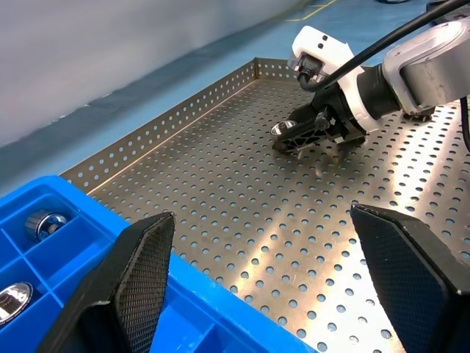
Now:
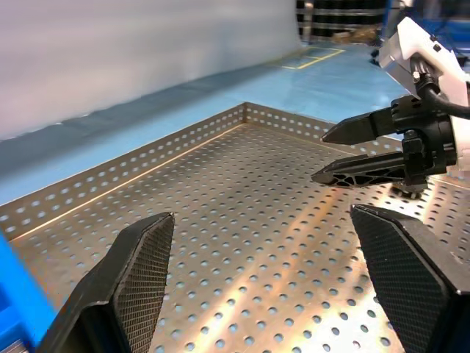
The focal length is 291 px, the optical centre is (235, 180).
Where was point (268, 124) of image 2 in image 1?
[280, 76]
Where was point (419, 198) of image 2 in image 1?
[430, 120]
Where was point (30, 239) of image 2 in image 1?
[90, 199]
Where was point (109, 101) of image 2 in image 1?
[126, 79]
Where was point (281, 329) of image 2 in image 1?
[313, 235]
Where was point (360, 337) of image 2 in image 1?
hidden
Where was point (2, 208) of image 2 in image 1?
[64, 176]
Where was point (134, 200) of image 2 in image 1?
[170, 157]
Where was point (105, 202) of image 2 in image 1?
[145, 163]
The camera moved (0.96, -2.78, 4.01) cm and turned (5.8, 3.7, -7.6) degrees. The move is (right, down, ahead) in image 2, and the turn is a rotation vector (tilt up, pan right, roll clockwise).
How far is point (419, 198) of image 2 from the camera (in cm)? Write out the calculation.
In image 1: (430, 120)
Lens distortion: small
Corrected for the turn = (430, 120) rotated by (-5.8, -3.7, 7.6) degrees = (406, 175)
Disparity in y = 175 - 198 = -23 px
Pixels from centre = 175 - 180 = -5 px
Depth = (focal length · move down - pixels from centre · move ahead) / disparity = (291 · (-2.78) - (-5) · 4.01) / (-23) = (-808.98 - (-20.05)) / (-23) = -788.93 / (-23) = 34.3 cm
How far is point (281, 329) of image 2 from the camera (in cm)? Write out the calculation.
In image 1: (313, 235)
Lens distortion: small
Corrected for the turn = (313, 235) rotated by (-5.8, -3.7, 7.6) degrees = (285, 274)
Disparity in y = 274 - 329 = -55 px
Pixels from centre = 274 - 180 = 94 px
Depth = (focal length · move down - pixels from centre · move ahead) / disparity = (291 · (-2.78) - 94 · 4.01) / (-55) = (-808.98 - 376.94) / (-55) = -1185.92 / (-55) = 21.6 cm
